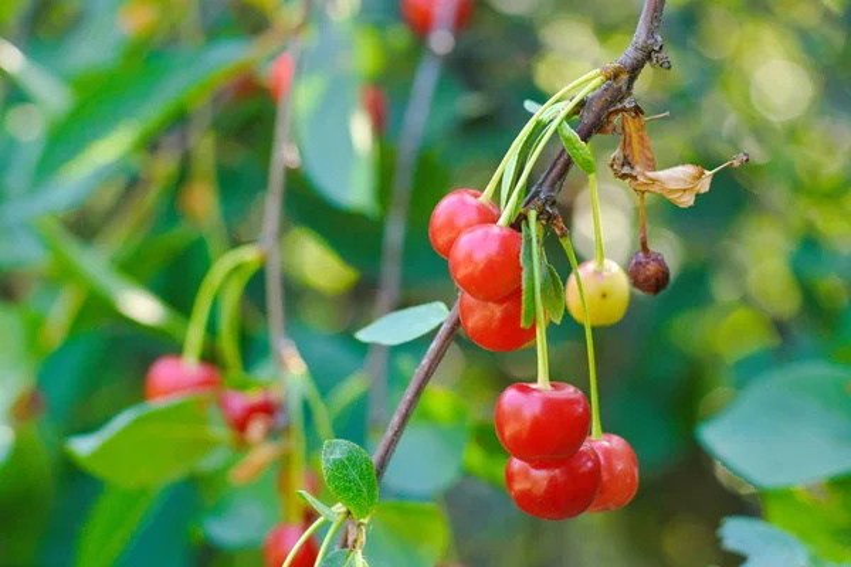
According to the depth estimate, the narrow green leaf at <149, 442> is 37.6 centimetres from the camera.
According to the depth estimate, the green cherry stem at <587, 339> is 26.2 centimetres from the camera.
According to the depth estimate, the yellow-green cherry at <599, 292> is 27.6 centimetres from the camera.
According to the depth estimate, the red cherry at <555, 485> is 25.0 centimetres from the camera.
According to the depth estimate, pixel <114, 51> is 53.8 centimetres from the camera.
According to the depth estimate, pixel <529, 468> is 25.5 centimetres from the camera.
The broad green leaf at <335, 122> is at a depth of 43.8 centimetres.
